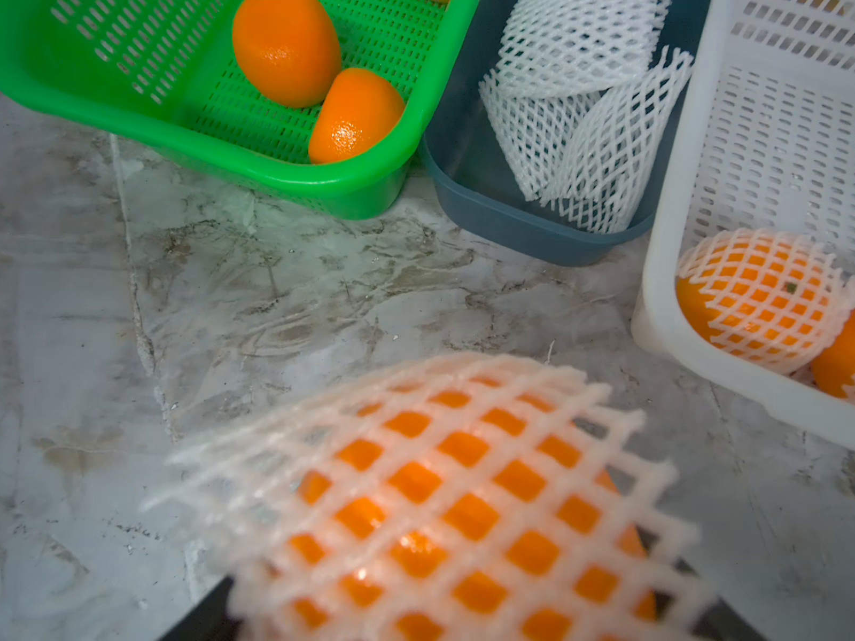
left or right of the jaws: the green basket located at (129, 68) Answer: left
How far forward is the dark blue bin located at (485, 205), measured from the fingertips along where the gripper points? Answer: 155 millimeters
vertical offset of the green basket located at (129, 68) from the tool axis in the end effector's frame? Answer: up: 124 millimeters
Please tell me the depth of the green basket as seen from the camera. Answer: 263 millimeters
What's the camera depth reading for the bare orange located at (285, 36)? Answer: 253 millimeters
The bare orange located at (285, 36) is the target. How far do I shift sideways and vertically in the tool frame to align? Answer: left: 126 millimeters, up: 141 millimeters
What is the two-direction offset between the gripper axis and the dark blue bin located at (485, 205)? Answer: right: 12 millimeters, up: 48 millimeters
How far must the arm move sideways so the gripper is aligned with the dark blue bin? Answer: right: 12 millimeters
